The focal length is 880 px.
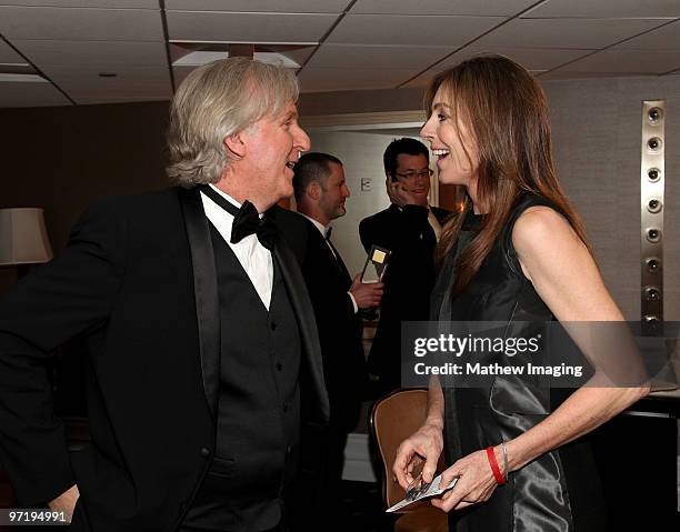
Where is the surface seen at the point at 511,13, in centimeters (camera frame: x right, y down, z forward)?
(76, -112, 392)

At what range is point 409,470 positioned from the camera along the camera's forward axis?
5.84ft

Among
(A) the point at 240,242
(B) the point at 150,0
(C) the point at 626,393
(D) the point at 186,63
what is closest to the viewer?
(C) the point at 626,393

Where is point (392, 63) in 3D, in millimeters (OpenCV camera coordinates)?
(317, -1213, 5301)

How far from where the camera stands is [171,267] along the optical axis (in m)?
1.61

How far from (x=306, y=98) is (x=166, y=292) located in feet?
20.0

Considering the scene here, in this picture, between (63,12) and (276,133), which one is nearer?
(276,133)

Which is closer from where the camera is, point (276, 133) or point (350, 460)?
point (276, 133)

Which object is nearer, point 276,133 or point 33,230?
point 276,133

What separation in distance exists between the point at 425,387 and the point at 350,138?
15.9 feet

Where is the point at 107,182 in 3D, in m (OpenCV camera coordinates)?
(-2.26, -0.81, 8.59)

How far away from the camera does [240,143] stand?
5.90 feet

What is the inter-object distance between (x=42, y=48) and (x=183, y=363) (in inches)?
145

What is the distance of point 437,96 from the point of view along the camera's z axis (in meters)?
1.78

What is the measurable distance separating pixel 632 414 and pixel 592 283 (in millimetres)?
2482

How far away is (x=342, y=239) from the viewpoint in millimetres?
7961

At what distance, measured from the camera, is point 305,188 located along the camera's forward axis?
16.3 feet

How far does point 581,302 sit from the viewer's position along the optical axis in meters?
1.49

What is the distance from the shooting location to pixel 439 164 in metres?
1.80

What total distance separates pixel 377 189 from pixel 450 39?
336cm

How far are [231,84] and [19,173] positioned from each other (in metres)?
7.43

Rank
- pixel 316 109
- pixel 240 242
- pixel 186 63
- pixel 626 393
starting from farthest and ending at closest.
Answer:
pixel 316 109
pixel 186 63
pixel 240 242
pixel 626 393

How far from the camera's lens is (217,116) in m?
1.77
